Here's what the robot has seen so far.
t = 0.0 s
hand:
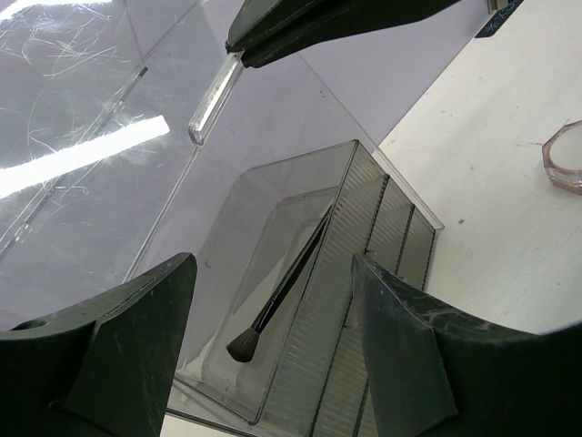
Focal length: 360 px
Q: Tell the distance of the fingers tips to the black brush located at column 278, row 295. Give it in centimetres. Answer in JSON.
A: {"result_cm": 20.4}
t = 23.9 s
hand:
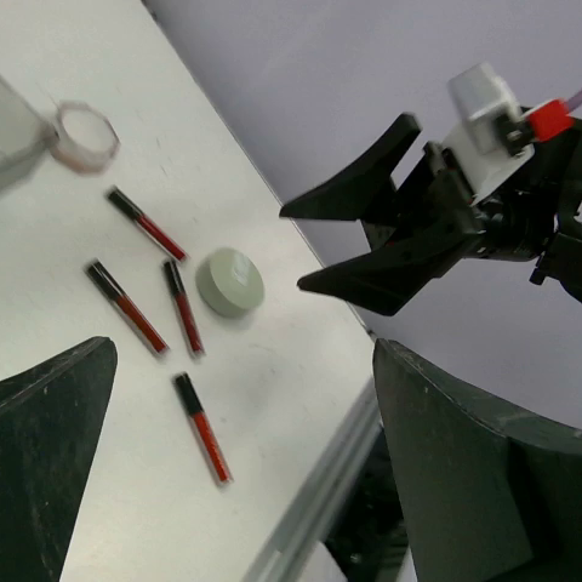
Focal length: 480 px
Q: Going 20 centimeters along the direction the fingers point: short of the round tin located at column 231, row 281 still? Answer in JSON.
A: {"result": true}
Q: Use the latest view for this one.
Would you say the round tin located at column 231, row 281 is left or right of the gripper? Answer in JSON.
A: {"result": "left"}
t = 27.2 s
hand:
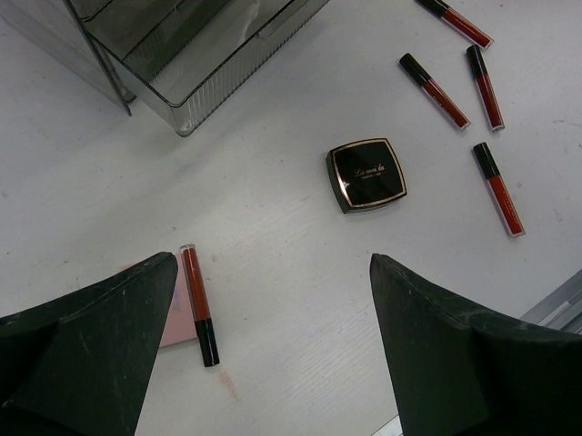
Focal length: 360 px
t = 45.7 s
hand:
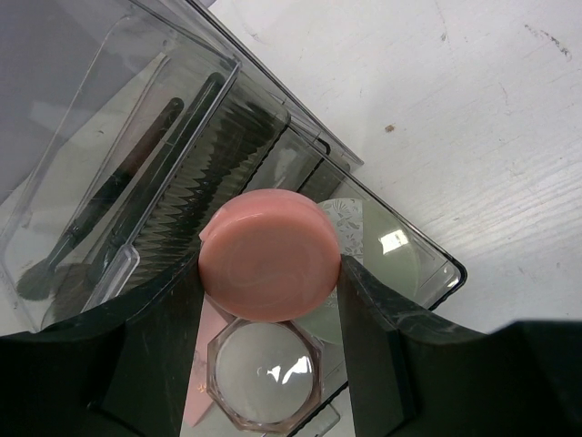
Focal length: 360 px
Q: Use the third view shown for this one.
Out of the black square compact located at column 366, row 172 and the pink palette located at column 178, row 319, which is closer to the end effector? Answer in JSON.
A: {"result": "pink palette"}
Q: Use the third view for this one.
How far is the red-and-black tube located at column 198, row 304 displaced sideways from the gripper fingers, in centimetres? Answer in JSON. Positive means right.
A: {"right_cm": -6.7}
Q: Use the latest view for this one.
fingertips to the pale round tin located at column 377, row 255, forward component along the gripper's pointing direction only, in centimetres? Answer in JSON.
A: {"result_cm": 1.8}
